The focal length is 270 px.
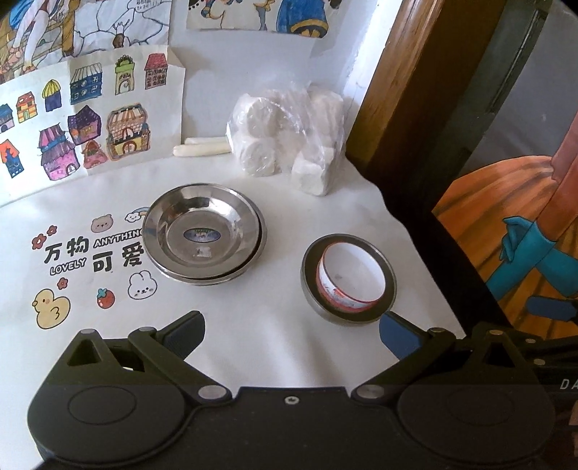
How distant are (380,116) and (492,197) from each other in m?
0.341

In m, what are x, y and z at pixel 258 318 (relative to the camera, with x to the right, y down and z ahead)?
(-0.041, 0.089, 0.330)

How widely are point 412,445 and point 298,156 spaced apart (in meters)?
0.443

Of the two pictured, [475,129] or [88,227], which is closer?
[88,227]

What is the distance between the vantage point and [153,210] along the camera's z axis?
0.349 metres

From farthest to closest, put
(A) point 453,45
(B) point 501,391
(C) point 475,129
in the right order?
(C) point 475,129 > (A) point 453,45 > (B) point 501,391

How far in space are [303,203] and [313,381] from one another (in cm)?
29.2

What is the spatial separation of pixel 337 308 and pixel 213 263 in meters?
0.170

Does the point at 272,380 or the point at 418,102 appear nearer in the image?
the point at 272,380

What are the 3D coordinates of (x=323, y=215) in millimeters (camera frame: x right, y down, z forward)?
(54, -55, 459)

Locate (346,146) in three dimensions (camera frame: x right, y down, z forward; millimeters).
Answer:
(129, -235, 587)

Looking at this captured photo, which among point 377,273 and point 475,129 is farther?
point 475,129

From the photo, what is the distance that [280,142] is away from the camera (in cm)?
44.1

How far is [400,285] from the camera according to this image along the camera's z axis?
1.338 ft

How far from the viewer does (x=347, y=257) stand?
35.6cm

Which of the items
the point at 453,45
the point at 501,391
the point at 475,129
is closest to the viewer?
the point at 501,391

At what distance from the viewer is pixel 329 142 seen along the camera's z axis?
42.9 cm

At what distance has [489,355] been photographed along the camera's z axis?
69mm

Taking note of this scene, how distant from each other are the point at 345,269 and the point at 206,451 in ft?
1.076

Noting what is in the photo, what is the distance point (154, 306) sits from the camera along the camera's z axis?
0.306 metres

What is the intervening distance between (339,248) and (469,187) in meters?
0.469

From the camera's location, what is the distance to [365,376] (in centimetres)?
31.2

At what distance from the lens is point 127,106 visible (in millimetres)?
351
